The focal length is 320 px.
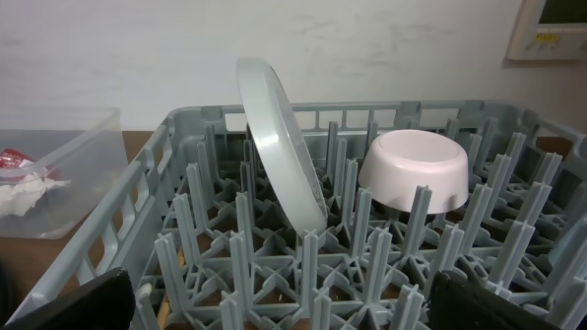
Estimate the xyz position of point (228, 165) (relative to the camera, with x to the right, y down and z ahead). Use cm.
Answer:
(-9.8, 0.1, 47.4)

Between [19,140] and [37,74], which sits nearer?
[19,140]

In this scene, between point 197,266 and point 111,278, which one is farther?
point 197,266

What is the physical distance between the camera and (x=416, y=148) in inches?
13.74

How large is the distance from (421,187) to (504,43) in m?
0.394

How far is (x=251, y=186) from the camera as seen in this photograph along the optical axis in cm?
38.1

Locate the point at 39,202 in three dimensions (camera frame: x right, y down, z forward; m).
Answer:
(-0.271, 0.040, 0.328)

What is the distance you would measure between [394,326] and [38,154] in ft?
1.846

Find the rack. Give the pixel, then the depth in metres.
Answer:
(166,149), 0.391 metres

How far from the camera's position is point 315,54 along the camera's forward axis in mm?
542

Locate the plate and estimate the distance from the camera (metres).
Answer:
(280, 140), 0.231 metres

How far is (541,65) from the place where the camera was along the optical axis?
21.13 inches

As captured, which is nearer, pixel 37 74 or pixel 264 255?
pixel 264 255

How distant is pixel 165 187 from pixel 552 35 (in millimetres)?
616

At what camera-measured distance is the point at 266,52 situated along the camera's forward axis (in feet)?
1.786

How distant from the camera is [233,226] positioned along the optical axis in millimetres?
366

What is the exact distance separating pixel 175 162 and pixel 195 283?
0.177 metres

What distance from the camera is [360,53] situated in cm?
53.8

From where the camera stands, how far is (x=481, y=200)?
0.944ft
